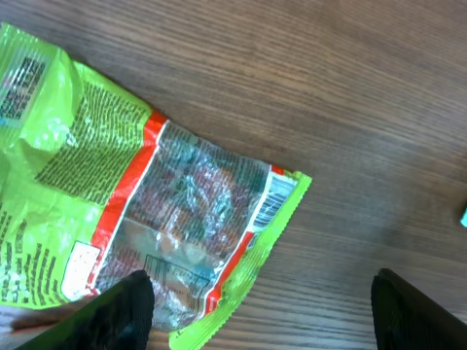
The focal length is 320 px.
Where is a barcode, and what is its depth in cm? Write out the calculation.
Pixel: (281, 184)
Edges: (265, 228), (284, 176)
Size in pixels = sqrt((284 - 265)^2 + (228 - 176)^2) = 55 px
True size ≈ 3.4 cm
Depth = focal length * true size / size in pixels = 320 * 3.4 / 55 = 19.8 cm
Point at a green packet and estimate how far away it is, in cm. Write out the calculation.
Pixel: (100, 195)
Edges: (52, 306), (153, 109)
Size in pixels = sqrt((153 - 52)^2 + (306 - 109)^2) = 221 px
True size ≈ 11.8 cm
Depth = focal length * true size / size in pixels = 320 * 11.8 / 221 = 17.1 cm
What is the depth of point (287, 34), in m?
0.193
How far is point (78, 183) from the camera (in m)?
0.157
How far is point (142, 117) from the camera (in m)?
0.164
